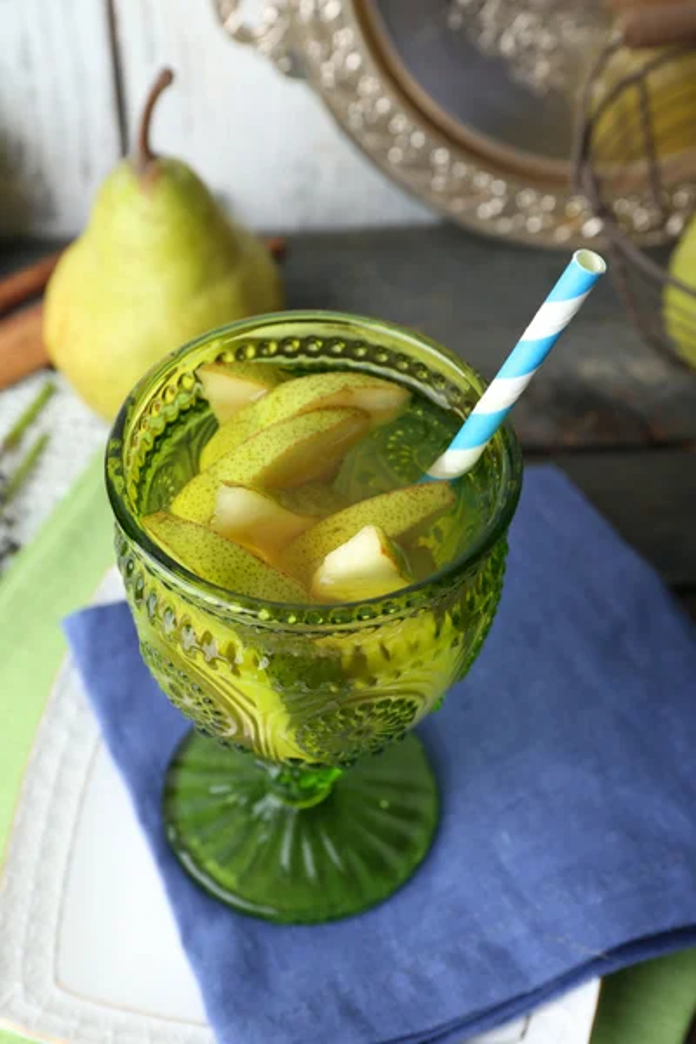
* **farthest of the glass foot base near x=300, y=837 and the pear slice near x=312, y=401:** the glass foot base
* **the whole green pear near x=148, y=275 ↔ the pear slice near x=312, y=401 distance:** 0.17 metres
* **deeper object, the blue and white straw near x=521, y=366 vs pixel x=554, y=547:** pixel x=554, y=547
